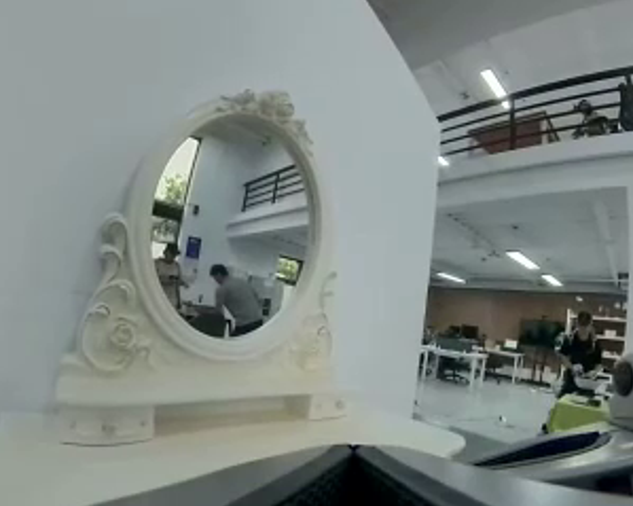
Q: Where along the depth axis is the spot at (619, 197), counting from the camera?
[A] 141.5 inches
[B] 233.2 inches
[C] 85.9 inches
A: [C]
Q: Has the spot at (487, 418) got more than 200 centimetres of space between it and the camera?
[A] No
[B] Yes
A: [B]
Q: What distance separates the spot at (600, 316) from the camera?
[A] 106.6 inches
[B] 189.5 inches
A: [B]
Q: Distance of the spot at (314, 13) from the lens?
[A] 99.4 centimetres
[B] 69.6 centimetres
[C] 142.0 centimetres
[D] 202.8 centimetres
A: [A]
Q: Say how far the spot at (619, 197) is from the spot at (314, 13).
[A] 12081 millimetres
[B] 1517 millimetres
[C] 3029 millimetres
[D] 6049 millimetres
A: [C]
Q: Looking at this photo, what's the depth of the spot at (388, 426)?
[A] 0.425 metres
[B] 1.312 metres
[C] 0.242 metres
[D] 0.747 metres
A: [D]
